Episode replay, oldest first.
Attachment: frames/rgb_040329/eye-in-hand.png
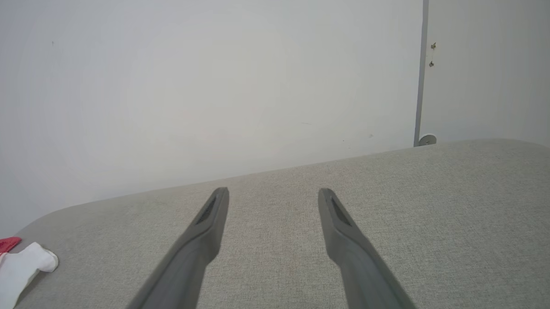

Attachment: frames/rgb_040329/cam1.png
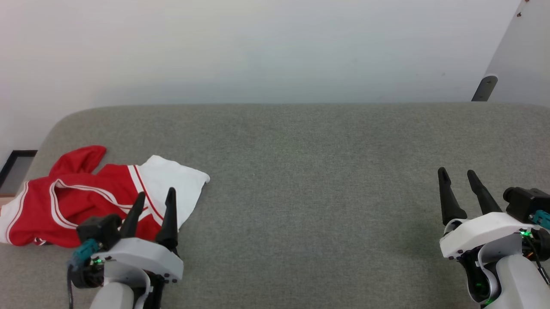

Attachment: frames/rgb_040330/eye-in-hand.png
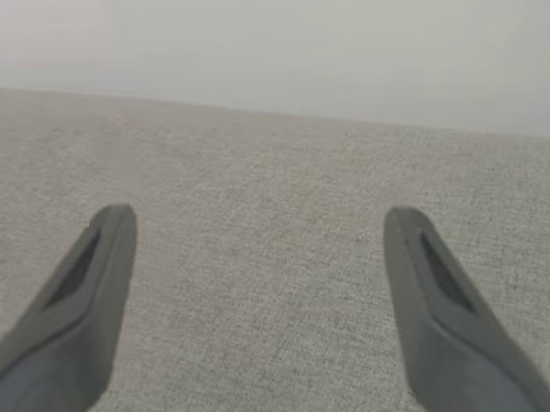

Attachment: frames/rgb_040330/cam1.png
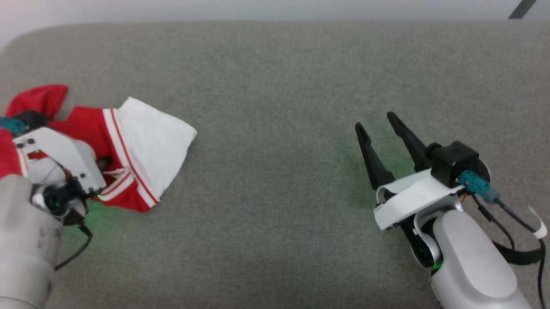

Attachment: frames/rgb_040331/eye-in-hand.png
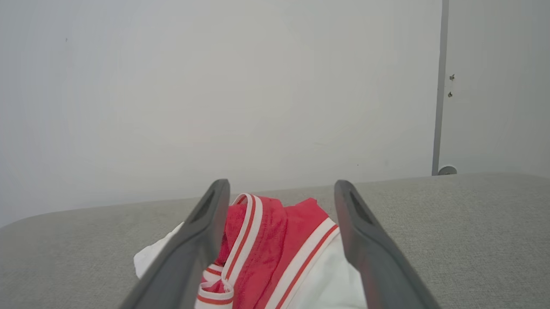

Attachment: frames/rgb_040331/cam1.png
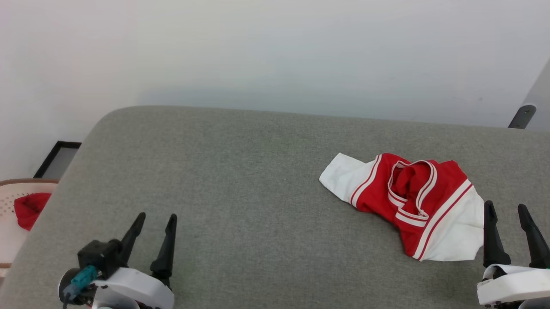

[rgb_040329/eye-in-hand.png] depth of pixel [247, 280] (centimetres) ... 23.9
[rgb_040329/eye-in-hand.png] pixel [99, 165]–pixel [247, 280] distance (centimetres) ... 58.4
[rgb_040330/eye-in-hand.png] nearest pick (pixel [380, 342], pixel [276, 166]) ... pixel [380, 342]
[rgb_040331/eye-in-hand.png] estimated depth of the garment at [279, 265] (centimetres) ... 23.6
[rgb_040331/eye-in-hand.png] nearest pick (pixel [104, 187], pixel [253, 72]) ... pixel [253, 72]
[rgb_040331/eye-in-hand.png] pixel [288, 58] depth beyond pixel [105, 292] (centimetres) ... 19.2
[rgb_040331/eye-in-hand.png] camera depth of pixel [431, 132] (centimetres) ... 54.5
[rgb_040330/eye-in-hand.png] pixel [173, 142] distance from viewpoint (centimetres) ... 33.7
